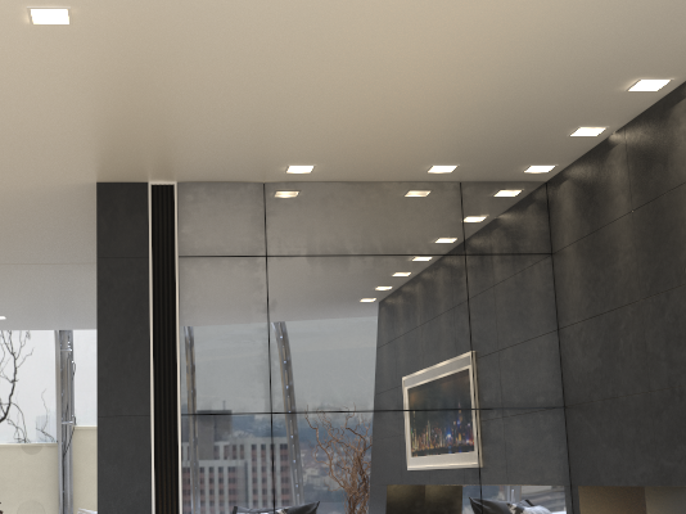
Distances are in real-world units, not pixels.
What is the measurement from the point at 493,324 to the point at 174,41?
116 inches

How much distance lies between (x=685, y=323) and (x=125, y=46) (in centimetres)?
271

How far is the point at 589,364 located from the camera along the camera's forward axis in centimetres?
621

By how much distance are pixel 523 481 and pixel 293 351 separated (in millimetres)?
1454

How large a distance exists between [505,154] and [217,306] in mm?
1761

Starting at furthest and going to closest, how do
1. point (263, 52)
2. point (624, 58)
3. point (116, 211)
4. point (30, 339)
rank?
point (30, 339)
point (116, 211)
point (624, 58)
point (263, 52)

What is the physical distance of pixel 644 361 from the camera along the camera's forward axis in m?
5.57

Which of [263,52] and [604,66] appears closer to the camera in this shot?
[263,52]

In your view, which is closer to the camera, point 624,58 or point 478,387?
point 624,58

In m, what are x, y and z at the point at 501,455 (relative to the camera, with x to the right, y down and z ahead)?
(0.87, 1.10, 6.43)

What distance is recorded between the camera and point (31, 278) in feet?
30.0

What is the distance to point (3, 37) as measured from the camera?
4.21 m

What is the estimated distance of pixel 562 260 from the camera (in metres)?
6.57

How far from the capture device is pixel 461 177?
6.62 m

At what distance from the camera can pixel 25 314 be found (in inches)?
435

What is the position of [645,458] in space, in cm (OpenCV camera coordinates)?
(142, 95, 557)

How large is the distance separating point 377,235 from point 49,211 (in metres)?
2.05

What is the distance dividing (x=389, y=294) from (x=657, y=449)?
67.5 inches

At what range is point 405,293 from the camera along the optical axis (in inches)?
256

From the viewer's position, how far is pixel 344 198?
6.55 m

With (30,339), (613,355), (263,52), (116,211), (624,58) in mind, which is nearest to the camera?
(263,52)

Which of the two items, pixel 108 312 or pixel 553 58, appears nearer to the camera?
pixel 553 58

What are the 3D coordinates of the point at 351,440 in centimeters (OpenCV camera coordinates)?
(4, 100, 629)
